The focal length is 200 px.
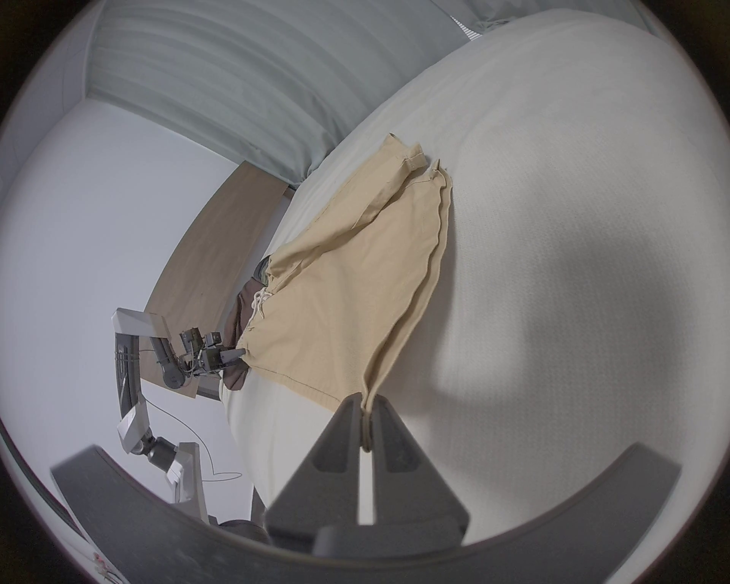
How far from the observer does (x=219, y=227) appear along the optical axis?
38.19 inches

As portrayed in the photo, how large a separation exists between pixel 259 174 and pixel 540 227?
1615 millimetres

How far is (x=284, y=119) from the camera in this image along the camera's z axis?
35.27 inches

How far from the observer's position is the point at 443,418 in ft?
0.316

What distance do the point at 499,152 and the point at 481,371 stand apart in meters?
0.179

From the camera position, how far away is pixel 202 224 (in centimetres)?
90.8

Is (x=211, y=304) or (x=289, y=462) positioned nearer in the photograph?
(x=289, y=462)

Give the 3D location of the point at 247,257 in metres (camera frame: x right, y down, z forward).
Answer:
(-0.696, -0.210, 1.062)

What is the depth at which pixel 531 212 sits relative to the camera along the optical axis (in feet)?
0.317

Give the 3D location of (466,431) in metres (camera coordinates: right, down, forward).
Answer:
(0.054, 0.073, 0.083)

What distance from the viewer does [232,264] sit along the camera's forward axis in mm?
985

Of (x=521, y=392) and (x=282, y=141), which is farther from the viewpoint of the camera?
(x=282, y=141)

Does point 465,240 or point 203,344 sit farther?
point 203,344

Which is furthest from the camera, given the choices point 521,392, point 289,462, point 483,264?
point 289,462

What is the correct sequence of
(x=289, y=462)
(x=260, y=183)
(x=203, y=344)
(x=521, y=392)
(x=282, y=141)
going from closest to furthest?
(x=521, y=392) → (x=289, y=462) → (x=203, y=344) → (x=282, y=141) → (x=260, y=183)

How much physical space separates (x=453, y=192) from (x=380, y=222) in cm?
8.2

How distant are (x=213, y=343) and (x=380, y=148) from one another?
58.5 centimetres

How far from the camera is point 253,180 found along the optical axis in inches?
45.52

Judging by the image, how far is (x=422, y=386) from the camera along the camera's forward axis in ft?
0.379

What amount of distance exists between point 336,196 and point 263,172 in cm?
122.6

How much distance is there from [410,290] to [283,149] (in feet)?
4.835

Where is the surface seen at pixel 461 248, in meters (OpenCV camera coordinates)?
(0.070, -0.032, 0.132)

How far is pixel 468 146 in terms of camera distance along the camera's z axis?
0.163 m
